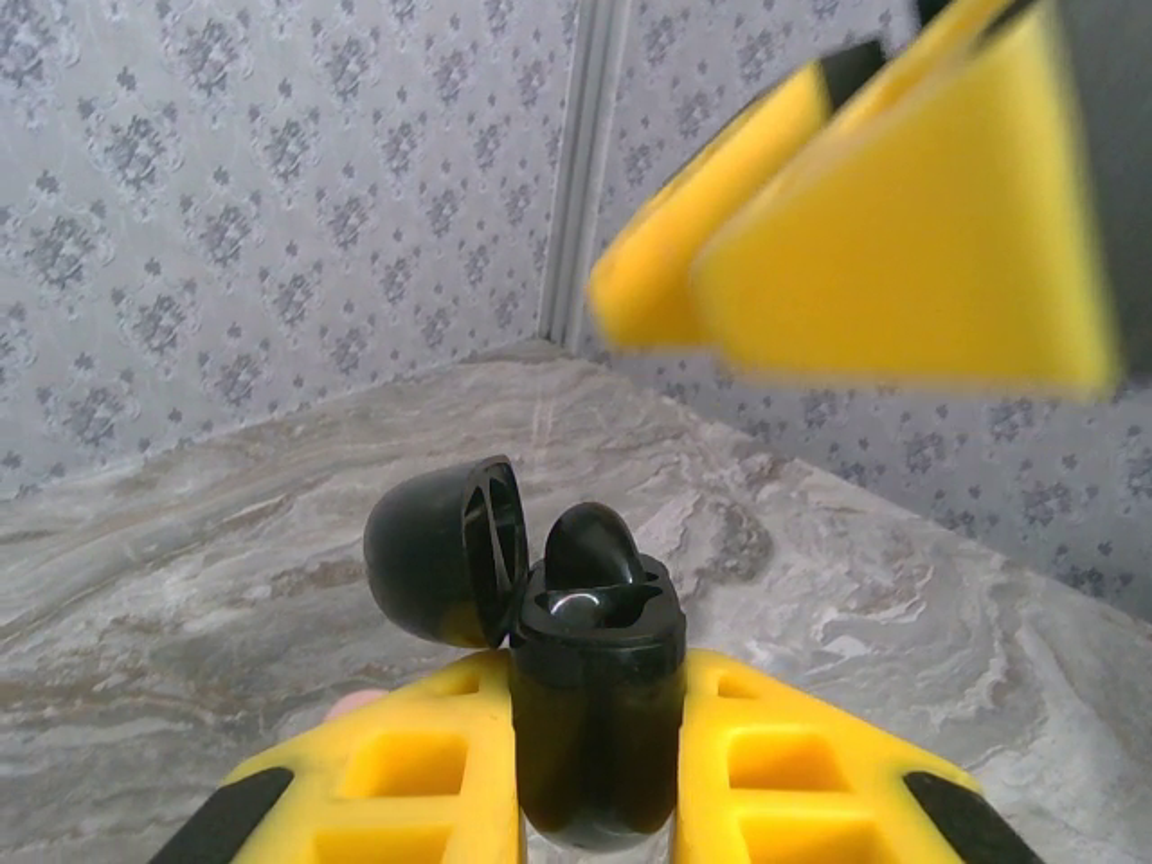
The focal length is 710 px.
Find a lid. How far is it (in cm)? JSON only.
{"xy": [445, 535], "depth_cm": 7.6}
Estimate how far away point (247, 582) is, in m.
0.465
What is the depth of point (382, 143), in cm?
64.9
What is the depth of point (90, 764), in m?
0.345
